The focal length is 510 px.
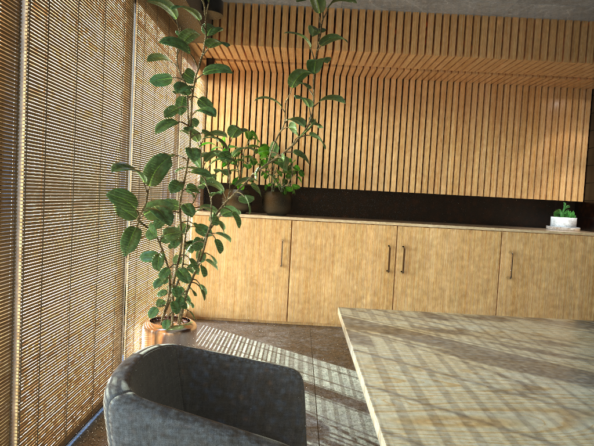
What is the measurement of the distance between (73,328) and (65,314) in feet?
0.51

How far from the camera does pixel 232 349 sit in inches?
197

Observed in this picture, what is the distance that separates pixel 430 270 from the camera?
6034 mm

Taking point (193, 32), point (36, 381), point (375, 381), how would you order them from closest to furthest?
point (375, 381), point (36, 381), point (193, 32)

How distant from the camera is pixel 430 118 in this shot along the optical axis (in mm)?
6540

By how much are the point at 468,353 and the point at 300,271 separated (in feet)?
13.3

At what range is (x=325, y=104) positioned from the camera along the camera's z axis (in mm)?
6739

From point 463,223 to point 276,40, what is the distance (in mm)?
3374

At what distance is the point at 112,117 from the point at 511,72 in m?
4.60

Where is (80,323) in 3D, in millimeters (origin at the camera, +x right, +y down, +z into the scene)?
(-1282, 597, 3051)

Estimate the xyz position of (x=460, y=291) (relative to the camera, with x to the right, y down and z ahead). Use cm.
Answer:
(192, 80, 604)

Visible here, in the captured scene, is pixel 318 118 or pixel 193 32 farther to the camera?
pixel 318 118

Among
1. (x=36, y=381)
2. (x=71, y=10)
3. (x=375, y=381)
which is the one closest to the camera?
(x=375, y=381)

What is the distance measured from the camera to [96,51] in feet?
10.0

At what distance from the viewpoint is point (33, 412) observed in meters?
2.56

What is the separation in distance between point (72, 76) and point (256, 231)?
3450mm

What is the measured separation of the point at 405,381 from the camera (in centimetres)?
169

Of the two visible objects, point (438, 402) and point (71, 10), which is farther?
point (71, 10)

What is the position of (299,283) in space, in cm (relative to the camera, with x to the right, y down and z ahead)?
(3, 71, 605)

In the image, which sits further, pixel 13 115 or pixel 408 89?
pixel 408 89

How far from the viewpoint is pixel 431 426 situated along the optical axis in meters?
1.36

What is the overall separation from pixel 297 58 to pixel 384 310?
3831 millimetres

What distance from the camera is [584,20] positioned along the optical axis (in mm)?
5330
